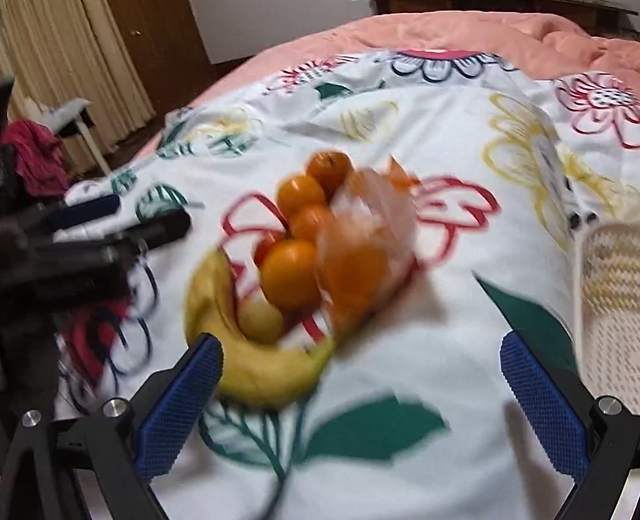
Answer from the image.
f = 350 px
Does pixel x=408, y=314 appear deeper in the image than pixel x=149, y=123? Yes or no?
no
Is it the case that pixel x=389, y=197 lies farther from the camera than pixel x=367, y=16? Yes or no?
no
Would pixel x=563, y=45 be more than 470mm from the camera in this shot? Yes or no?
yes
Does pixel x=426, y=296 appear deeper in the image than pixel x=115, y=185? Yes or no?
no
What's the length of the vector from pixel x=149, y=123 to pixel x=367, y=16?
Straight line: 2352mm.
